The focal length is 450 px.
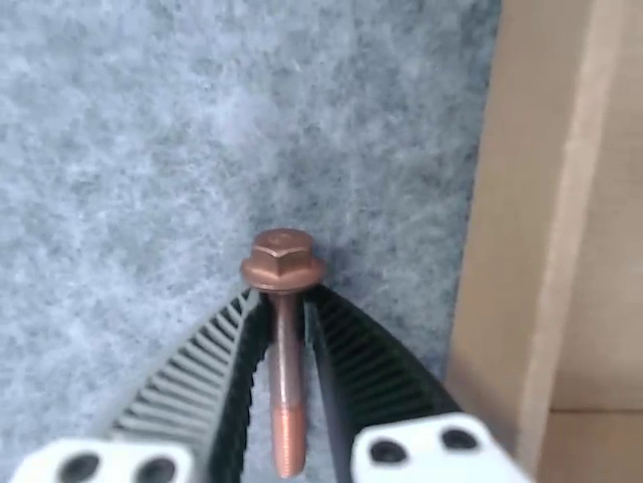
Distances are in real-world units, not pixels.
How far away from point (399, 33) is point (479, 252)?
0.056 m

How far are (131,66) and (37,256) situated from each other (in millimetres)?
53

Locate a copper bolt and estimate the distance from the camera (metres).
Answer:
(284, 352), 0.116 metres

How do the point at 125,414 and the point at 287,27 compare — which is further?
the point at 287,27

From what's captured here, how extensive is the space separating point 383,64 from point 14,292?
0.360 feet

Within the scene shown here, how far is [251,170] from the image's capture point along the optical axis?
4.47 inches

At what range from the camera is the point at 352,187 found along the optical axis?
0.382 feet

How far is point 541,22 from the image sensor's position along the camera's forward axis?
0.086 m

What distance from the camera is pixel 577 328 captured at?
0.128 meters

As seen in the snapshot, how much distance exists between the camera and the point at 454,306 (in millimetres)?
126

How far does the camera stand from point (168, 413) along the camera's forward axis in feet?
0.264

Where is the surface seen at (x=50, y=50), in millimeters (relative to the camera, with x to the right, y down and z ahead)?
(-62, -44, 104)

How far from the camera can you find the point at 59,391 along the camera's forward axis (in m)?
0.126

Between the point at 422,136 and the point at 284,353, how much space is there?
0.065 metres

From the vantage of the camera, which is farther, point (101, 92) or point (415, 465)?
point (101, 92)

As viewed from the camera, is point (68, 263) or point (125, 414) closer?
point (125, 414)

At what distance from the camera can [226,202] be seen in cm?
11.5

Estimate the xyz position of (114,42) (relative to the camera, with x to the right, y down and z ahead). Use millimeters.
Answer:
(-48, -46, 105)
